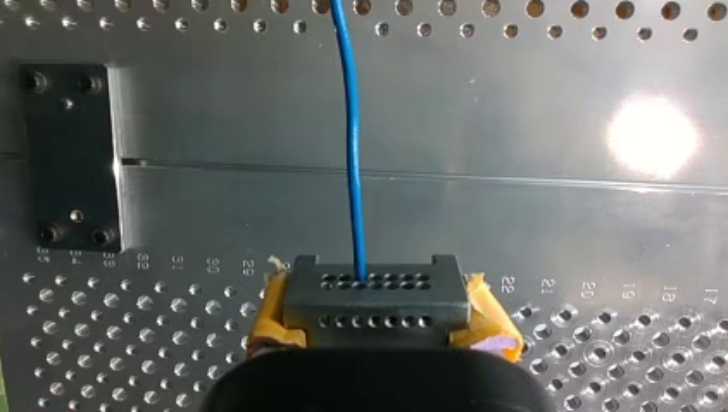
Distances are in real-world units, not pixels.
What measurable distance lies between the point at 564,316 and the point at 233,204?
0.605 ft

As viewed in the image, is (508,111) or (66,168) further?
(66,168)

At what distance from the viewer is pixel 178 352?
0.300 metres

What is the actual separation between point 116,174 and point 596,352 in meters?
0.271

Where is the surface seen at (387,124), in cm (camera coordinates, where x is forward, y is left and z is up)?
(26.1, -1.2, 4.1)

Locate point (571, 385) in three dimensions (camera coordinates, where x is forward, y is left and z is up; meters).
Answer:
(0.278, -0.112, -0.097)

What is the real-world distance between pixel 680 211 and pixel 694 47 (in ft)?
0.251

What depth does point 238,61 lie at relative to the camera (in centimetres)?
26.3

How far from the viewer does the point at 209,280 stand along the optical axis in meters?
0.289

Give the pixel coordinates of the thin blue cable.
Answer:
(352, 128)

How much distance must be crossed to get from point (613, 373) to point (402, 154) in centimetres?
16.1

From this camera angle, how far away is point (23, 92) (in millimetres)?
274

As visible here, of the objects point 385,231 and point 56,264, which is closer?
point 385,231

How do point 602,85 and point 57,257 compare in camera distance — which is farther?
point 57,257

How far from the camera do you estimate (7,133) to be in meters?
0.284

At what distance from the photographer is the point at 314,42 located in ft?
0.841

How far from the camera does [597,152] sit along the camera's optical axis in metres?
0.252

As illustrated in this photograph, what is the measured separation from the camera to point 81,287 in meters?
0.298
